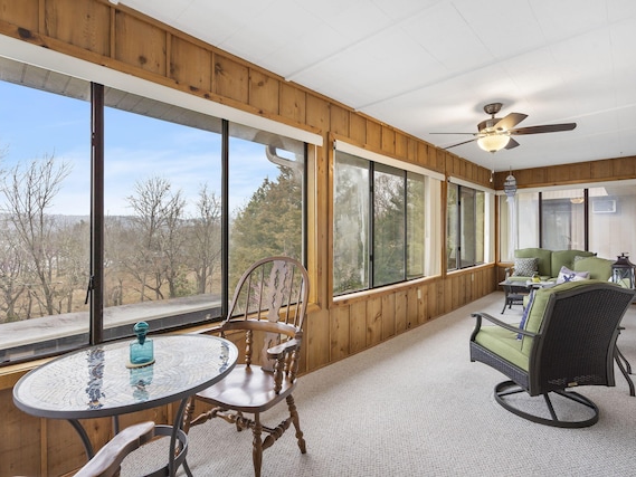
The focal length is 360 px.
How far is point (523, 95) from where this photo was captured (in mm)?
3369

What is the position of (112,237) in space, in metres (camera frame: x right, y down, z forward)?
(-1.26, -0.01, 2.20)

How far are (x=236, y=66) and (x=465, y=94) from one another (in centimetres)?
211

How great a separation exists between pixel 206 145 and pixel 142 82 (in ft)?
1.94

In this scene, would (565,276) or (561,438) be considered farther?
(565,276)

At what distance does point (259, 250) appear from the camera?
303 centimetres

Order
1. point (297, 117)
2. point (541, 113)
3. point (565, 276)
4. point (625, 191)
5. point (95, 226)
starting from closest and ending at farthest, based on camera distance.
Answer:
1. point (95, 226)
2. point (297, 117)
3. point (541, 113)
4. point (565, 276)
5. point (625, 191)

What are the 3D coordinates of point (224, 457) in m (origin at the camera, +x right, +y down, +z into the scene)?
(-0.53, 1.25, 2.03)

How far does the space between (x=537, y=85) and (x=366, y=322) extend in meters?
2.82

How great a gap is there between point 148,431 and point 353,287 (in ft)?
10.3

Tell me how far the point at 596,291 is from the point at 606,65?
1875mm

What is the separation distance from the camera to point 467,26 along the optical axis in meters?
2.26

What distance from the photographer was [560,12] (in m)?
2.10

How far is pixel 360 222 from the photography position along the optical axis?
13.7 feet

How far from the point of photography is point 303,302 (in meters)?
2.09

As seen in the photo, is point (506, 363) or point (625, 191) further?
point (625, 191)

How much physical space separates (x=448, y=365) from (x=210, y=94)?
10.3ft

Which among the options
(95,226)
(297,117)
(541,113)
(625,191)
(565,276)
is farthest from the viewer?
(625,191)

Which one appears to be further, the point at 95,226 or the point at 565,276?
the point at 565,276

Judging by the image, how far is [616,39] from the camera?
238 centimetres

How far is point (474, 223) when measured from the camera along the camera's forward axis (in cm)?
708

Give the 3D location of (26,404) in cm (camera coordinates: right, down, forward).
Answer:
(-99, 57, 122)

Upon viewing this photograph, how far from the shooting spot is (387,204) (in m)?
4.61
